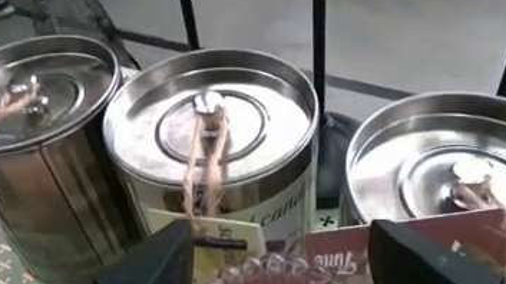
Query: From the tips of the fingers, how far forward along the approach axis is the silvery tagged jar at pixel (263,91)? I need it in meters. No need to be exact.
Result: 0.08
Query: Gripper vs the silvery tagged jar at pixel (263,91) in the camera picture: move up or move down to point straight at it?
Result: up
